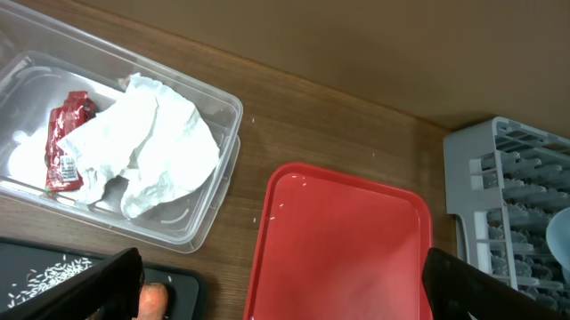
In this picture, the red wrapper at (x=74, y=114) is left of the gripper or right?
left

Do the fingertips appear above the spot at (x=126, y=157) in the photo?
no

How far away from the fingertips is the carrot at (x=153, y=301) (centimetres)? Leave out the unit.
30.4

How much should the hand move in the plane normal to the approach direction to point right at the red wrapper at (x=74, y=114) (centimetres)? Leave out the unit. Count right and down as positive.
-26.7, 3.4

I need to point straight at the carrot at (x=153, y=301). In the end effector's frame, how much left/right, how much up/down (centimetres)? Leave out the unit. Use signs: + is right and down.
-15.0, 21.7

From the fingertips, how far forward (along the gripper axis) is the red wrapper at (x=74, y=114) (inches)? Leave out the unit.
11.0

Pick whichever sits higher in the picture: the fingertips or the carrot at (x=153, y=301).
the fingertips

